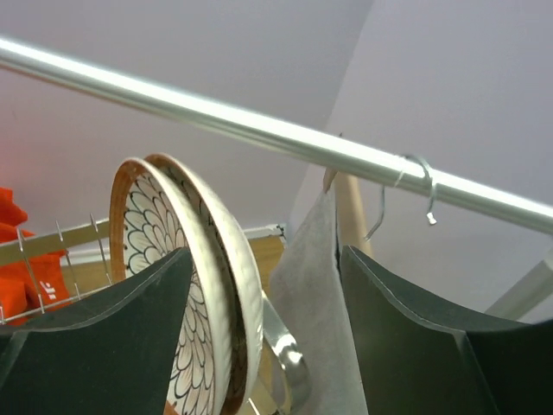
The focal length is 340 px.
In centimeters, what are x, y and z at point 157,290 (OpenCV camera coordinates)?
(-3.8, 2.6, 10.7)

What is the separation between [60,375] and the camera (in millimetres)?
61

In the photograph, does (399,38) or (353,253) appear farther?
(399,38)

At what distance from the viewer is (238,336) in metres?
0.19

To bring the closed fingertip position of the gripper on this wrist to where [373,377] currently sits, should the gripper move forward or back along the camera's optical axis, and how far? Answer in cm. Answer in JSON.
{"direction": "back", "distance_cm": 5.0}

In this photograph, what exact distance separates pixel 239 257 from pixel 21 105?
480mm

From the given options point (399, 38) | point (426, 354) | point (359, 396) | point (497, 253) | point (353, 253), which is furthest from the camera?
point (399, 38)

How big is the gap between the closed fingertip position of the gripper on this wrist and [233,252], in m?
0.04

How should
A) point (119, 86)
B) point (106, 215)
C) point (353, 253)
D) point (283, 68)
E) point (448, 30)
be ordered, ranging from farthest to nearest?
point (106, 215)
point (283, 68)
point (448, 30)
point (119, 86)
point (353, 253)

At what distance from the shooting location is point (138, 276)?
4.25 inches

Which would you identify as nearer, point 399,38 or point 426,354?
point 426,354

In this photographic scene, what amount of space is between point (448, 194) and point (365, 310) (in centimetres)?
12.1

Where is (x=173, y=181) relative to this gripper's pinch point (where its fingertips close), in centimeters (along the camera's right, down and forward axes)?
(-5.9, -3.7, 6.1)

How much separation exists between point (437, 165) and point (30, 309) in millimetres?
539

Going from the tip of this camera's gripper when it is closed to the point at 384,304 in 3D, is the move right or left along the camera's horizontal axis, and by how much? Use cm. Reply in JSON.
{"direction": "right", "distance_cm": 3.3}

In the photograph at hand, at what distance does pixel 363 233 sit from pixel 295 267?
6.88 inches

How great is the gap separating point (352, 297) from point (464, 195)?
115 millimetres

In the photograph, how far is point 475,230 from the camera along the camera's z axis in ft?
1.43

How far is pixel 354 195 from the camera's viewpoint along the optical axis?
0.911ft

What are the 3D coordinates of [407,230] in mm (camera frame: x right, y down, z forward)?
(206, 34, 543)

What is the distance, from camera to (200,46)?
0.51m

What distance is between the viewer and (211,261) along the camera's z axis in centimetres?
18.5

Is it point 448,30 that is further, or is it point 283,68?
point 283,68

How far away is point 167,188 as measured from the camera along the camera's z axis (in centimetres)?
19.5

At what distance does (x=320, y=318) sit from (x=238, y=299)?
0.18 meters

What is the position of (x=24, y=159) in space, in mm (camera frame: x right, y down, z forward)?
(-406, -79, 535)

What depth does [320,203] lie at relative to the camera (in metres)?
0.36
